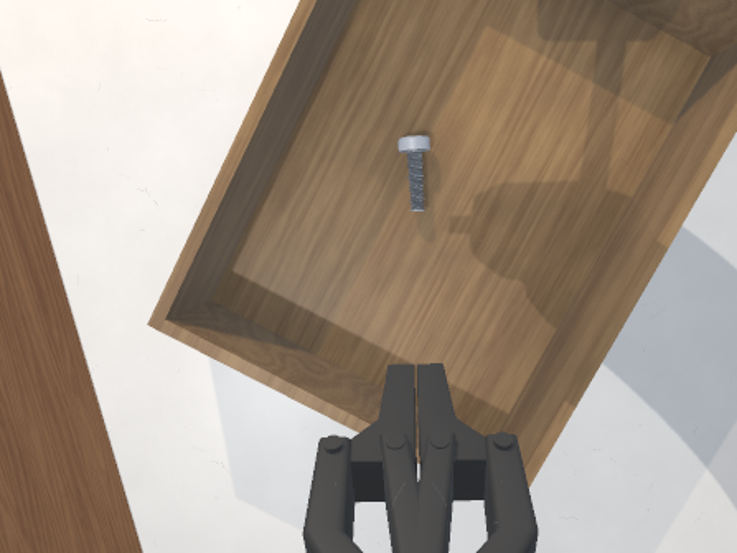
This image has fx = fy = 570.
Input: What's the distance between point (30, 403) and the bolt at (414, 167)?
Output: 1298 millimeters
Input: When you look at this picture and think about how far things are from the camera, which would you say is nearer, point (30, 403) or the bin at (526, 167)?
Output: The bin at (526, 167)
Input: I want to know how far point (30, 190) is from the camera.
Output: 1270 millimeters
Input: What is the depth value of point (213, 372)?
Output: 385 millimeters
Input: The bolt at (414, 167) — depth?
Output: 345 millimeters
